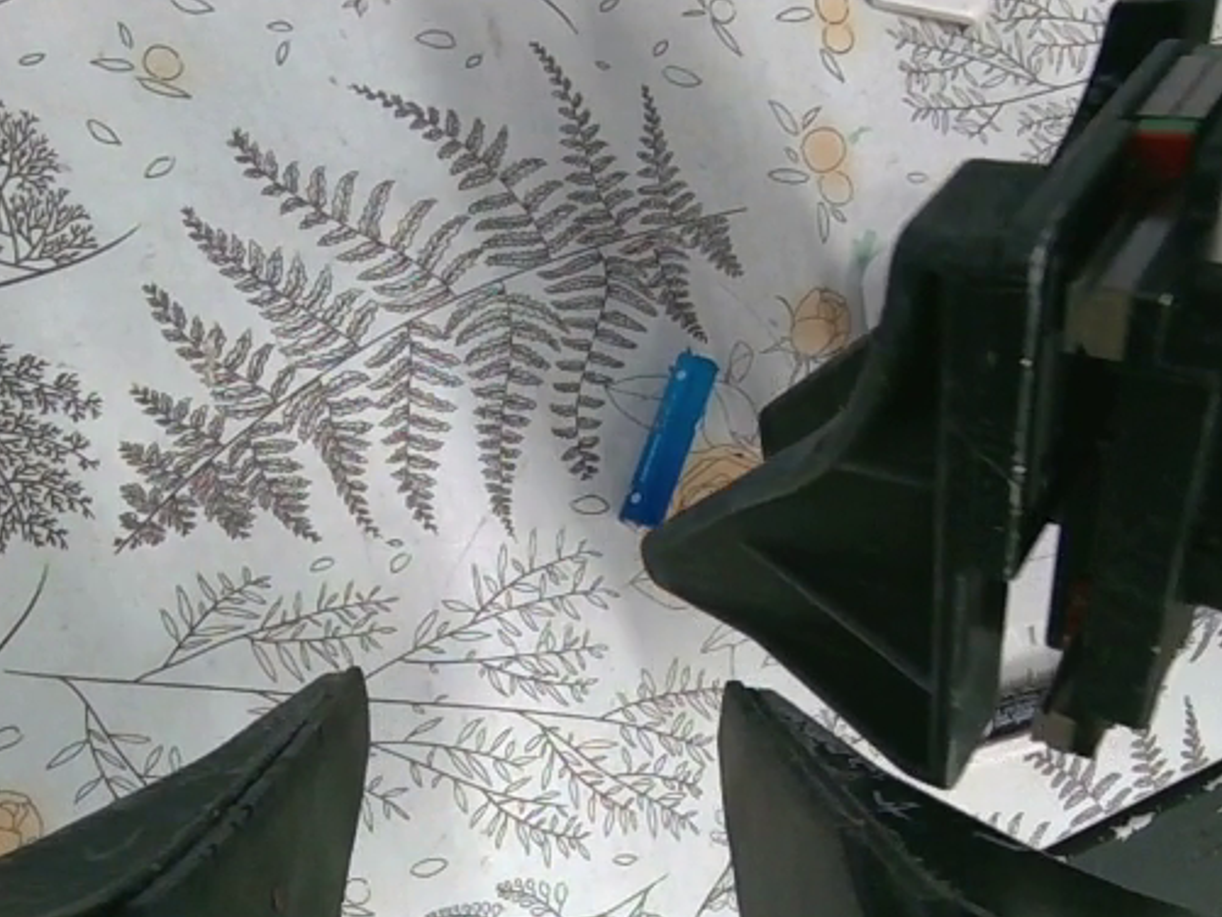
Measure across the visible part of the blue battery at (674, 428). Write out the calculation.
Real span ≈ 4.1 cm
Endpoints: (640, 524), (700, 357)
Span in the image = √((700 − 640)² + (524 − 357)²) = 177 px
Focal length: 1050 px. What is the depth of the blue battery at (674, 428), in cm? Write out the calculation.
Depth = focal length × real span / span in the image = 1050 × 4.1 / 177 = 24.3 cm
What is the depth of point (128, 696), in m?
0.214
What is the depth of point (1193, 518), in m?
0.132
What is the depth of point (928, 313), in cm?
12.6
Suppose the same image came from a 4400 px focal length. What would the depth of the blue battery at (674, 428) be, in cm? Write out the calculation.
Depth = focal length × real span / span in the image = 4400 × 4.1 / 177 = 101.9 cm
